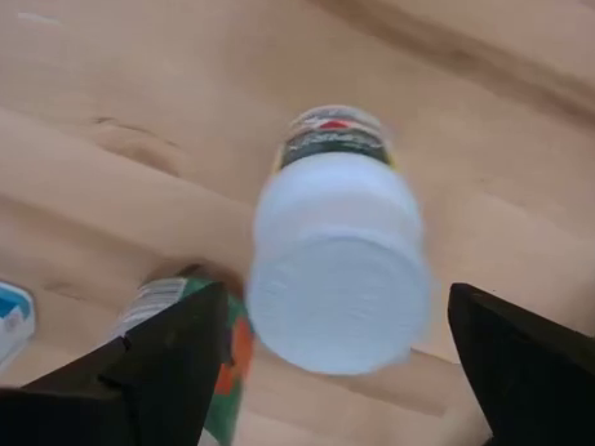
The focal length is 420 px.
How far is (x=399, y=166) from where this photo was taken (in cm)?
17.6

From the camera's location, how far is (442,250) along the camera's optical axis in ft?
0.642

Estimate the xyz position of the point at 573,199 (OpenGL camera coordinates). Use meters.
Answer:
(0.120, 0.010, -0.178)

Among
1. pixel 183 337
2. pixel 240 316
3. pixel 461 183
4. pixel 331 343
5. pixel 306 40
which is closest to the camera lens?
pixel 183 337

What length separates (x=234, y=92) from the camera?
0.543 feet

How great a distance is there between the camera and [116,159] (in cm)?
18.4

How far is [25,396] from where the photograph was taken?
40mm

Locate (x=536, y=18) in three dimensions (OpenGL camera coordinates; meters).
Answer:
(0.084, 0.072, -0.146)

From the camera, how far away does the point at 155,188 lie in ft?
0.622

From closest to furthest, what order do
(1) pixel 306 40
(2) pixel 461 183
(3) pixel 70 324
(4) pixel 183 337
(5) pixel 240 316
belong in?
(4) pixel 183 337 < (1) pixel 306 40 < (2) pixel 461 183 < (5) pixel 240 316 < (3) pixel 70 324

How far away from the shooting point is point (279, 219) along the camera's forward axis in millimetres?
99

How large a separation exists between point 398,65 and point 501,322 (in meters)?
0.109

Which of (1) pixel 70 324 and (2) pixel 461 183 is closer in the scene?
(2) pixel 461 183

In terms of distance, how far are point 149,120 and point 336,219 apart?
0.382 feet

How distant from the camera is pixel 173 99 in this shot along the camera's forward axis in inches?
6.65

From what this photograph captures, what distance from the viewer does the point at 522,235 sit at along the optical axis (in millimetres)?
189

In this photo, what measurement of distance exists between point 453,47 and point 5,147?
0.191 metres

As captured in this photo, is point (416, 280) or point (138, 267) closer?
point (416, 280)

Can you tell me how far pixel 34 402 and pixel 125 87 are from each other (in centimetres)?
15.2

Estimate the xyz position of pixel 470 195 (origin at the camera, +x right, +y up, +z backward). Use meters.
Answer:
(0.075, 0.012, -0.181)

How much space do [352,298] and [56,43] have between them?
15.1 cm

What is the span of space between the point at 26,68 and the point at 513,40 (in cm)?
18.6

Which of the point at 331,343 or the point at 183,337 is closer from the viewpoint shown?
the point at 183,337
